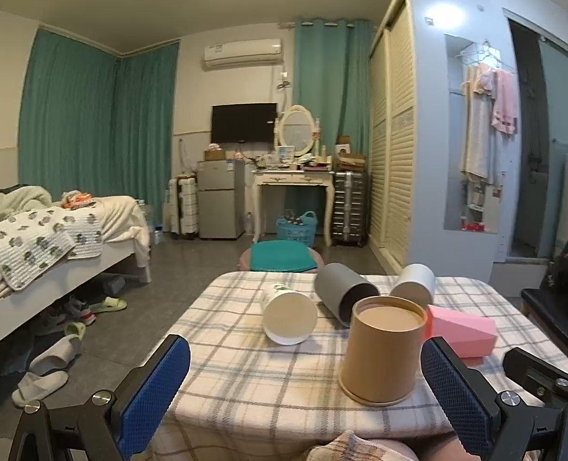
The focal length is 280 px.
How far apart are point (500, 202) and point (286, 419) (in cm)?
173.8

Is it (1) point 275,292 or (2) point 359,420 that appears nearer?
(2) point 359,420

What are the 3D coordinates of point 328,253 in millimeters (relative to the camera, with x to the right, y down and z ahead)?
(389, 198, 2455)

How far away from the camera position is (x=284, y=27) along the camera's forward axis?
2.685m

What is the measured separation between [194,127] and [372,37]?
7.373 feet

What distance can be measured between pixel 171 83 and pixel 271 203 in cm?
202.7

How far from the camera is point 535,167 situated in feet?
6.293

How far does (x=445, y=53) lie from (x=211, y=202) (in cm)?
240.9

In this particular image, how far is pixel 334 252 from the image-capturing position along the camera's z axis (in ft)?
8.060

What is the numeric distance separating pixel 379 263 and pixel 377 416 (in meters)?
2.073

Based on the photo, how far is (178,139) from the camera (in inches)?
123.26

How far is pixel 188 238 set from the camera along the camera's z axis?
9.813 ft

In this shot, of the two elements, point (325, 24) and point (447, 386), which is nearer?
point (447, 386)

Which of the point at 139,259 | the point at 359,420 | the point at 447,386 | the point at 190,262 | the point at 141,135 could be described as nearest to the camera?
the point at 447,386

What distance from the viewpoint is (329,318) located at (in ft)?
1.349

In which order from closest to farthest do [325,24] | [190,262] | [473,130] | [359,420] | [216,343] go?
[359,420] → [216,343] → [473,130] → [190,262] → [325,24]

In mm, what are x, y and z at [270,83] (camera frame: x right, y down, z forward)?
(-175, -1633, 2844)

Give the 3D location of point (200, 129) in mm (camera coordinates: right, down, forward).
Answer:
(-978, -1177, 3059)

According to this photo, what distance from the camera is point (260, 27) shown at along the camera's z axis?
2.717 metres

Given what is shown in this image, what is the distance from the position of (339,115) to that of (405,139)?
1338mm

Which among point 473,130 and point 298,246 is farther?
point 473,130

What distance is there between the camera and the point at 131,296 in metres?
1.566

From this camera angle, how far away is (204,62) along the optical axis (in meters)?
2.886
